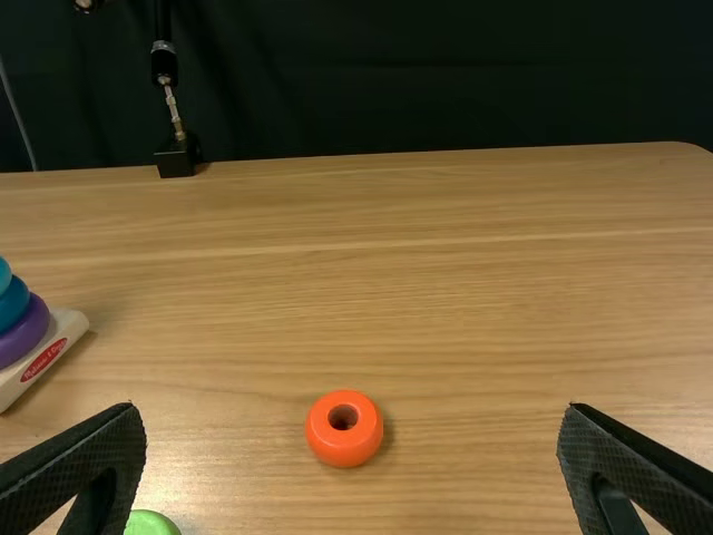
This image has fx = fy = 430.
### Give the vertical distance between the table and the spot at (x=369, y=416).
About 21 mm.

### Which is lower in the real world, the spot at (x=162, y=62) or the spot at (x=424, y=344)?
The spot at (x=424, y=344).

